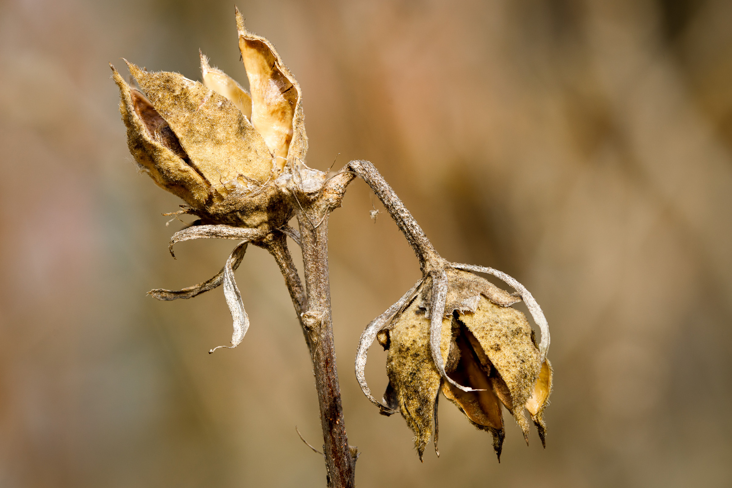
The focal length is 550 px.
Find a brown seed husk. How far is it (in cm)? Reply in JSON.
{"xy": [415, 370], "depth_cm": 6.8}
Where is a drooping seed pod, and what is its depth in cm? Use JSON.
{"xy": [465, 356], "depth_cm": 7.4}
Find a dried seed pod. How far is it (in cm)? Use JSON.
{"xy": [219, 134], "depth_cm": 6.9}
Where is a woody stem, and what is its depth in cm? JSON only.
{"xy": [398, 213], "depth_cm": 7.0}
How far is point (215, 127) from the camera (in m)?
0.069
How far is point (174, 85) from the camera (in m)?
0.069
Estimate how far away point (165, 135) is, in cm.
7.1
